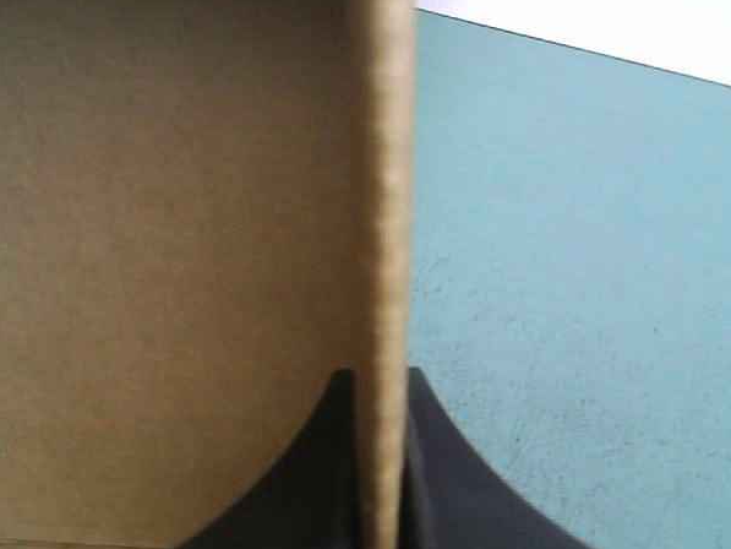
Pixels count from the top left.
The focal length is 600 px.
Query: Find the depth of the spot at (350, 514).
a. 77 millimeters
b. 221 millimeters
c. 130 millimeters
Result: a. 77 millimeters
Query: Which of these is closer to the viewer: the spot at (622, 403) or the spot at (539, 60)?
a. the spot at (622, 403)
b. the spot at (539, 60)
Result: a. the spot at (622, 403)
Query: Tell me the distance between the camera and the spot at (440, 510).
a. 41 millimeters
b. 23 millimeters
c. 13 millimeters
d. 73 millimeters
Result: d. 73 millimeters
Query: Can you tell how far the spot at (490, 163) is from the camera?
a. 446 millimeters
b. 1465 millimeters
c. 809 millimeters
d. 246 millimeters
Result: a. 446 millimeters
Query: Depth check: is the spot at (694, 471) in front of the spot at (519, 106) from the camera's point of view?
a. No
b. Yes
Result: b. Yes
